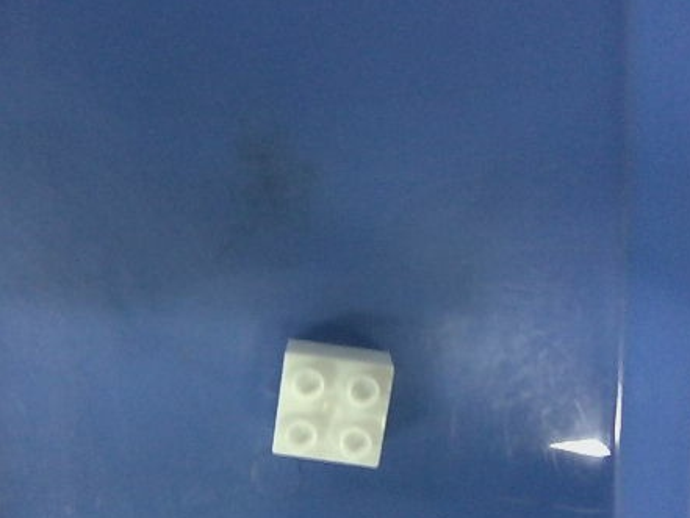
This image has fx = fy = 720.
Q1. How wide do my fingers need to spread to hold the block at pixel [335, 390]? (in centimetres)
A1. I'd put it at 3.8 cm.

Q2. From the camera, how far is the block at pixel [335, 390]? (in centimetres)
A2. Around 24.9 cm.

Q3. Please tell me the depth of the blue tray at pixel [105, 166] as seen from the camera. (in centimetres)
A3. It's about 26.3 cm away.

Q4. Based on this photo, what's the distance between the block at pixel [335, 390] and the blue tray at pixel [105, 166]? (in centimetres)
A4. About 11.6 cm apart.

